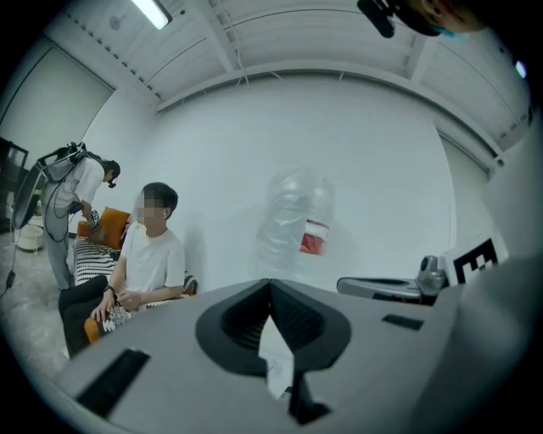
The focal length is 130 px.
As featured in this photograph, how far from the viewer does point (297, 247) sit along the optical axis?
0.358 m

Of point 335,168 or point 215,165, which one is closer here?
point 335,168

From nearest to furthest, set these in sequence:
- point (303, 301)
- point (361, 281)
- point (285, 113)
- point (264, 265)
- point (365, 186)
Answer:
point (303, 301), point (361, 281), point (264, 265), point (365, 186), point (285, 113)

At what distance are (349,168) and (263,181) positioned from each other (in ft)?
1.712

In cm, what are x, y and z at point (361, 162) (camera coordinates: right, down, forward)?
(53.9, -32.6, 63.7)

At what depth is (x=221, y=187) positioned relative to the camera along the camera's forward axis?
840 mm

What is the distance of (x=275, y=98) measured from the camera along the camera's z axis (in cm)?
92.3

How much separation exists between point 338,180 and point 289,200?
43.6cm

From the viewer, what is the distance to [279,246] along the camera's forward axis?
37.3 cm

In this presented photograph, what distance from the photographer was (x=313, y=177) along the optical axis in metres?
0.392

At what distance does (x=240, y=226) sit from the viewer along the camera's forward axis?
2.446ft

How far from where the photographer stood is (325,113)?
76.7 centimetres

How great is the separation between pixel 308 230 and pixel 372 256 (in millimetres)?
460

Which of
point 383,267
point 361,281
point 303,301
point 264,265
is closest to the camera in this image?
point 303,301

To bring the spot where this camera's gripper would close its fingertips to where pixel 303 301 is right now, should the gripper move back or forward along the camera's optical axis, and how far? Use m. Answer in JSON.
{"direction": "back", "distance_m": 0.049}

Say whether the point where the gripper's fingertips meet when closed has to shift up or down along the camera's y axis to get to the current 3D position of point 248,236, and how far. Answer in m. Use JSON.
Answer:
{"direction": "down", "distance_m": 0.058}

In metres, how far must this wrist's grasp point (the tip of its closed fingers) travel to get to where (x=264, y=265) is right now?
0.293

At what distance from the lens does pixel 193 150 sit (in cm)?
102.3

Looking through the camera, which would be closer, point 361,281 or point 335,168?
point 361,281

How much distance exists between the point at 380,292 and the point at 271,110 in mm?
1260

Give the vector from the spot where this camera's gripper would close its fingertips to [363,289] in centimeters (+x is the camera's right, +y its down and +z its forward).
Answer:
(9.5, 2.8, 0.3)

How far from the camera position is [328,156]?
0.694 meters

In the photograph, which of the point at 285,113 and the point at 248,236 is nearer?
the point at 248,236

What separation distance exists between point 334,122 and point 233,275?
1216 millimetres

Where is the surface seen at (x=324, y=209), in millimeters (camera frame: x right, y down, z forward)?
(173, -23, 397)

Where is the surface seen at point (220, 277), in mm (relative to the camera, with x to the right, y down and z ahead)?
(-315, 376, 714)

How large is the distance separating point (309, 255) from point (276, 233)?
119mm
